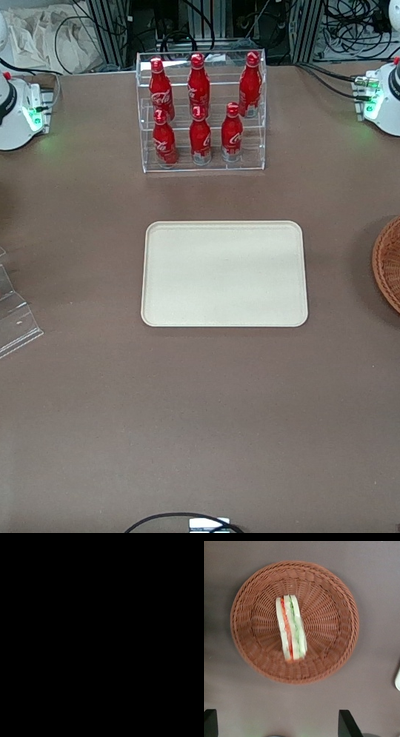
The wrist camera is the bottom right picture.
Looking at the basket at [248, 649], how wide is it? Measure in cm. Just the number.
29
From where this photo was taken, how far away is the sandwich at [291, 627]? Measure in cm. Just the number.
44
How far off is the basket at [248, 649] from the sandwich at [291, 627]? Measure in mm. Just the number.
145
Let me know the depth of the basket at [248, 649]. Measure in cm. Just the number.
52
